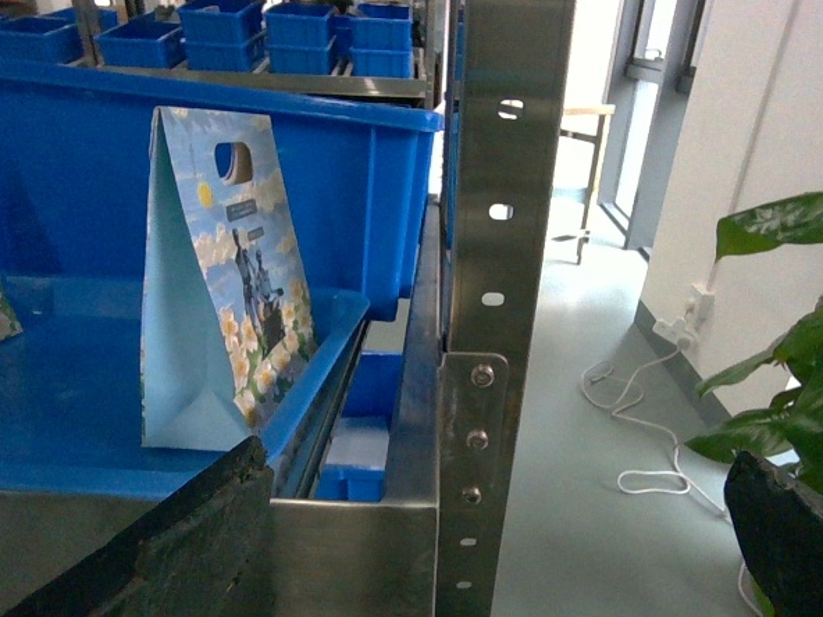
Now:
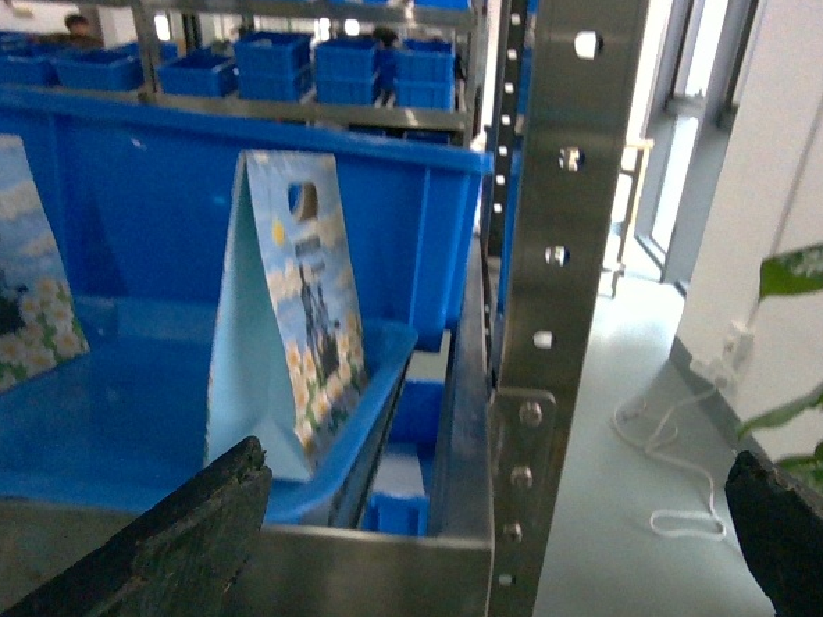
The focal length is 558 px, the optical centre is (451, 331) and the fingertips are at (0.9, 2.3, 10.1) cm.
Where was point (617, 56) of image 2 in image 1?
[553, 4]
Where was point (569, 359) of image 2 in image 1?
[519, 319]
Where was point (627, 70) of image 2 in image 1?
[563, 20]
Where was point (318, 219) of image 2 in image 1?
[253, 182]
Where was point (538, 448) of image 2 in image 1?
[492, 410]
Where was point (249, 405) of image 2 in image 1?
[186, 377]
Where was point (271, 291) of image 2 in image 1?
[200, 256]
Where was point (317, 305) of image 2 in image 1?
[256, 272]
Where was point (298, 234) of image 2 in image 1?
[229, 196]
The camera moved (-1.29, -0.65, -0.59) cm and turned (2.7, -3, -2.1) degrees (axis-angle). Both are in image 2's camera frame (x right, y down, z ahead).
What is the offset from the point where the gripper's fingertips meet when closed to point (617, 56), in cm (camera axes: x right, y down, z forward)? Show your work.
Same point in image 1: (553, 4)
Lens distortion: small
With the camera's turn undone = (553, 4) rotated by (-2.7, 3, 2.1) degrees = (592, 39)
Shift in x = 592 - 617 = -25 px
Pixels from centre = 592 - 451 = 141 px
Depth = (focal length × move right - pixels from centre × move ahead) / shift = (558 × (-1.29) - 141 × (-0.59)) / (-25) = (-719.82 - (-83.19)) / (-25) = -636.63 / (-25) = 25.5 cm
Right of the camera ≈ 7.7 cm
Down from the camera ≈ -12.7 cm
Offset = (right, down, depth) - fingertips = (7.7, -12.7, 25.5) - (0.9, 2.3, 10.1) = (6.8, -15.0, 15.4) cm
Between the fingers? no
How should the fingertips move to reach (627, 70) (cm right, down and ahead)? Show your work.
Same point in image 1: (563, 20)
Lens distortion: small
With the camera's turn undone = (563, 20) rotated by (-2.7, 3, 2.1) degrees = (601, 55)
Shift in x = 601 - 627 = -26 px
Pixels from centre = 601 - 451 = 150 px
Depth = (focal length × move right - pixels from centre × move ahead) / shift = (558 × (-1.29) - 150 × (-0.59)) / (-26) = (-719.82 - (-88.5)) / (-26) = -631.32 / (-26) = 24.3 cm
Right of the camera = (x - centre x) × depth / focal length = (627 - 451) × 24.3 / 558 = 7.7 cm
Down from the camera = (y - centre y) × depth / focal length = (70 - 331) × 24.3 / 558 = -11.4 cm
Offset = (right, down, depth) - fingertips = (7.7, -11.4, 24.3) - (0.9, 2.3, 10.1) = (6.8, -13.7, 14.2) cm
Between the fingers? no
